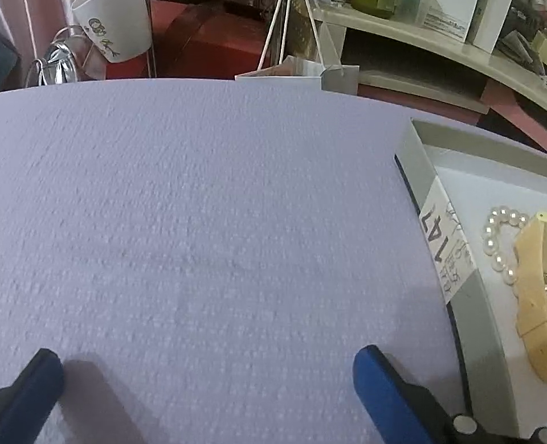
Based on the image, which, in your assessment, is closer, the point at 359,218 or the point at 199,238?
the point at 199,238

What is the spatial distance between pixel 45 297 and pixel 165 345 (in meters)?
0.055

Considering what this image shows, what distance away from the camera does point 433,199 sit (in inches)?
6.10

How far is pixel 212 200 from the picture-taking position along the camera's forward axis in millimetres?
161

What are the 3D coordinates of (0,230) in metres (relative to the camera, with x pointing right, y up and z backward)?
(-0.130, -0.001, -0.132)

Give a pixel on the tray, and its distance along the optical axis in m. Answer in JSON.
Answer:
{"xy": [419, 153], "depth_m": 0.168}

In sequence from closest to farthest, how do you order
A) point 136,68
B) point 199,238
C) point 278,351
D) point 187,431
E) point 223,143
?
point 187,431 → point 278,351 → point 199,238 → point 223,143 → point 136,68

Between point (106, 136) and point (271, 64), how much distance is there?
14.43 inches

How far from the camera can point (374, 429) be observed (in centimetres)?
10.3

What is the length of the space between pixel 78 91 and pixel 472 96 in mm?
684

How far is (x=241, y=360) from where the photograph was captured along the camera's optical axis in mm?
114

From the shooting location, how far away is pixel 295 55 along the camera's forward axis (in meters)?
0.510

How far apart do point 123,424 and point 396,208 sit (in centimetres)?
15.7

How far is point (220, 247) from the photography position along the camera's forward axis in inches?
5.65

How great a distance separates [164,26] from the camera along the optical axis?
44.4 cm

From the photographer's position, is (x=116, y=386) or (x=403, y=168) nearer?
(x=116, y=386)

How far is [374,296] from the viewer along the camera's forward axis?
0.456ft

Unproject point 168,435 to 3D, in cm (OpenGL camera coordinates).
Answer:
(-3.1, -6.8, -9.2)
